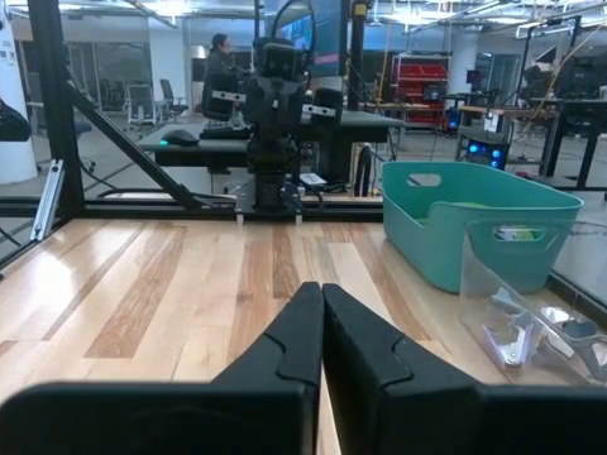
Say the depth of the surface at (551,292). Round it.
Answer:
Roughly 0.53 metres from the viewpoint.
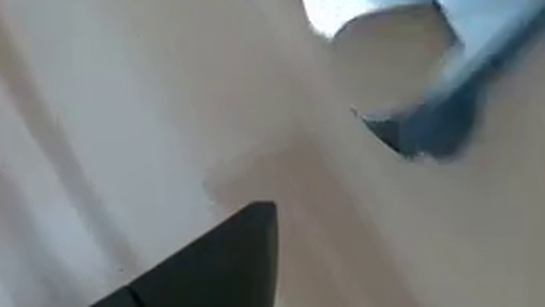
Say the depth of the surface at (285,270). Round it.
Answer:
Roughly 0.20 metres from the viewpoint.
